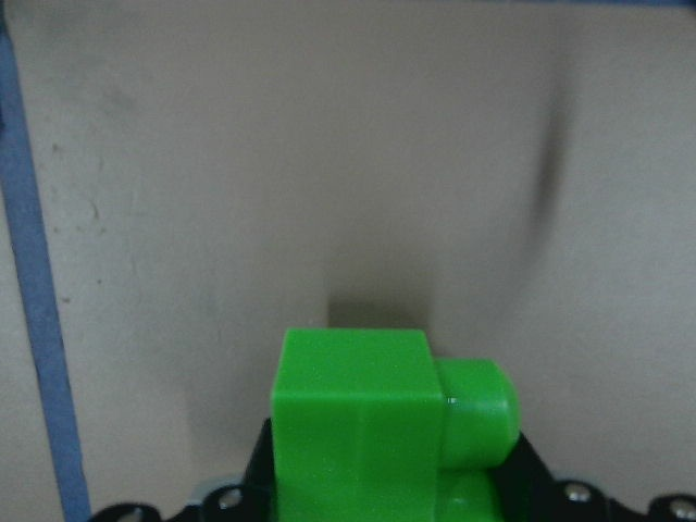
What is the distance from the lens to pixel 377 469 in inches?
4.62

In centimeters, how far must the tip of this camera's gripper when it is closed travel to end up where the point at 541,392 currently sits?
5.3

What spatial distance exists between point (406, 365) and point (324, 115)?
69 millimetres

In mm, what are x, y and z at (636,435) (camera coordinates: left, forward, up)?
(-97, 171, -59)

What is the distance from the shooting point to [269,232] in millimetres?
147

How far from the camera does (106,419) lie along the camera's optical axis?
16.7 centimetres

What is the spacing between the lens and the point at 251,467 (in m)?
0.12

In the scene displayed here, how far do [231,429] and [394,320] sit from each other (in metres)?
0.07

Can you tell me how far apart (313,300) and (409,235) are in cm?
3.5

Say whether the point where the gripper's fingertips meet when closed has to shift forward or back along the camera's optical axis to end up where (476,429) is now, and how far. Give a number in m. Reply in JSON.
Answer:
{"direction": "back", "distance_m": 0.039}

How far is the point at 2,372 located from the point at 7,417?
0.67 inches

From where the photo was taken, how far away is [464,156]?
0.461 ft

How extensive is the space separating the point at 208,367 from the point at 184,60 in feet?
0.30

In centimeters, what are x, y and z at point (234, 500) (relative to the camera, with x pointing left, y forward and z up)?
(2.5, 10.7, -5.1)

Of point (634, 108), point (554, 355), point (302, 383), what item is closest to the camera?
point (302, 383)

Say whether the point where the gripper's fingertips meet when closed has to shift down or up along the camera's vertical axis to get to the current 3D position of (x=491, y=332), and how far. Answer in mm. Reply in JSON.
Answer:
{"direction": "up", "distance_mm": 35}

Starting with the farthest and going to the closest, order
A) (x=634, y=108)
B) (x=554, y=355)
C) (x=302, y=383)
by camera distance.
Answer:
(x=554, y=355) > (x=634, y=108) > (x=302, y=383)

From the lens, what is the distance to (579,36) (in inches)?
5.15

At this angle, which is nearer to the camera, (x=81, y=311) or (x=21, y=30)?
(x=21, y=30)

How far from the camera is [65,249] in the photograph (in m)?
0.15

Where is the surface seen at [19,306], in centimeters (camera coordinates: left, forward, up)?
(10.1, 15.4, -1.4)

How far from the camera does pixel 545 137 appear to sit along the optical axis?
0.14m

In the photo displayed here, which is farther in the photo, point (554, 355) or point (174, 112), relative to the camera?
point (554, 355)

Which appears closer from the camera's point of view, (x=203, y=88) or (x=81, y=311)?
(x=203, y=88)

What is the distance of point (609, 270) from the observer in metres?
0.15

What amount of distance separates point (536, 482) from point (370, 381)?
0.04 meters

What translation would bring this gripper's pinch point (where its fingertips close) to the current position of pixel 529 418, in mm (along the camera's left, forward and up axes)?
(-48, 8, 5)
